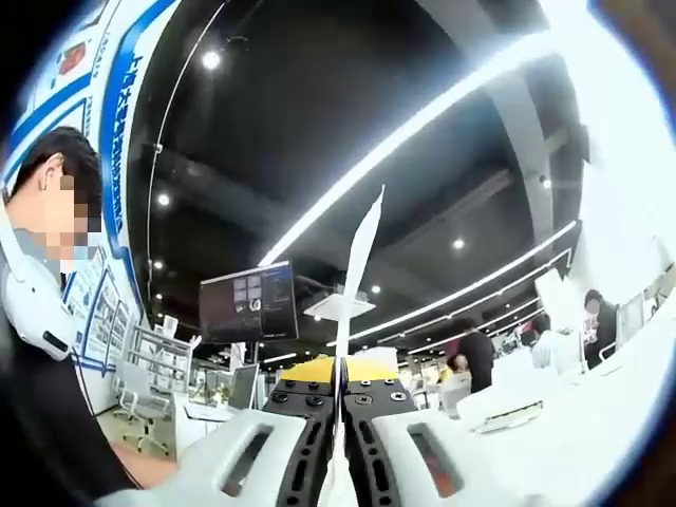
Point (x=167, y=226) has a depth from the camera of 2.49 m.
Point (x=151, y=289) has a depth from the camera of 3.63 m.
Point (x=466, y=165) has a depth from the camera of 2.09 m.
